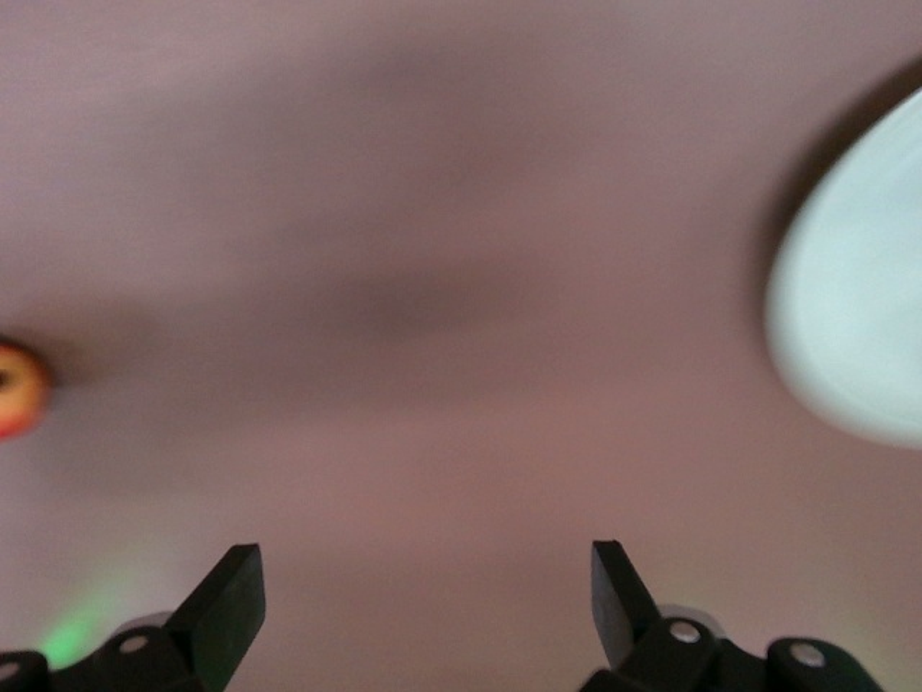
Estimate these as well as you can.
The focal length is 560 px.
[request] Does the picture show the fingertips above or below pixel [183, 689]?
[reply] above
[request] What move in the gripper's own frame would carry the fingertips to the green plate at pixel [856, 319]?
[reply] right: 9.1 inches / up: 2.3 inches / forward: 5.9 inches
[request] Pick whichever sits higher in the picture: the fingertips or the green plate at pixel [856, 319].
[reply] the green plate at pixel [856, 319]
